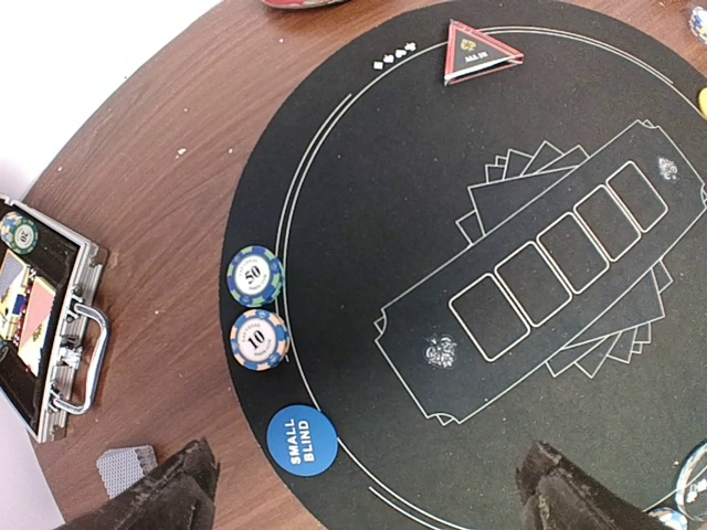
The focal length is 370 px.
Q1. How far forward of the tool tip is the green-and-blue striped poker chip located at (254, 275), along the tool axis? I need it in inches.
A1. 6.1

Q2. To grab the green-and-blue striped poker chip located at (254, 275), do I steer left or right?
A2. left

